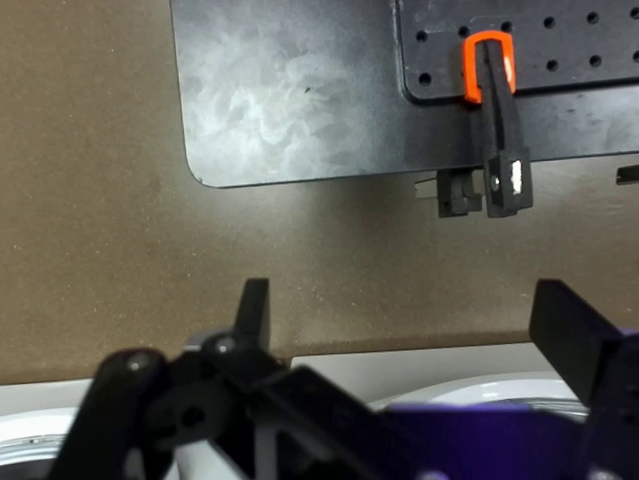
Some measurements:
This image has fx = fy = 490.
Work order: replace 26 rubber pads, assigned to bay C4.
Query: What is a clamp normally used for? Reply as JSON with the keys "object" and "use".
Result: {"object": "clamp", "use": "holding things firmly in place"}
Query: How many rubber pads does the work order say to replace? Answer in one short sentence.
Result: The work order says to replace 26 rubber pads.
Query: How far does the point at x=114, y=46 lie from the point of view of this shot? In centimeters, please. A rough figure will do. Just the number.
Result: 105
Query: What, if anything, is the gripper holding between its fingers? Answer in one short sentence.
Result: The gripper isn't holding anything.
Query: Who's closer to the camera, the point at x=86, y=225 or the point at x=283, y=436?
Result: point at x=283, y=436
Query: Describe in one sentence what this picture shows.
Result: A black robot gripper is seen from above a brown floor, with a dark bench-like surface that has a clamp on its edge at the top and parts of white appliances with round doors at the bottom.
